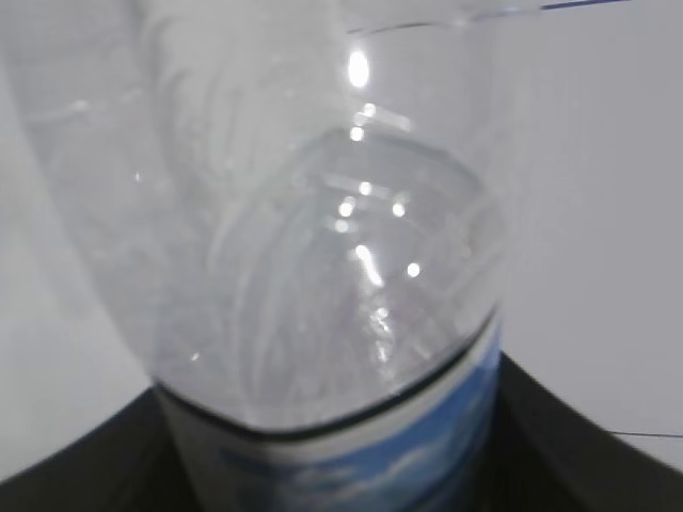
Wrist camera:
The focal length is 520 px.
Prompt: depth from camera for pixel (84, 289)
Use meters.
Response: Somewhere near 0.357 meters.

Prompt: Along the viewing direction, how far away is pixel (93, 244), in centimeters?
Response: 36.1 centimeters or so.

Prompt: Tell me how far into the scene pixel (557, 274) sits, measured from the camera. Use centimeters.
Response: It's about 30.8 centimeters away.

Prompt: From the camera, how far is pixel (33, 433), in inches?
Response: 12.0 inches or so.

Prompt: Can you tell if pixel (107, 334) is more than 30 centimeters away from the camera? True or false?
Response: true

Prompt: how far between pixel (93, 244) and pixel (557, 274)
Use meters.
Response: Roughly 0.302 meters.

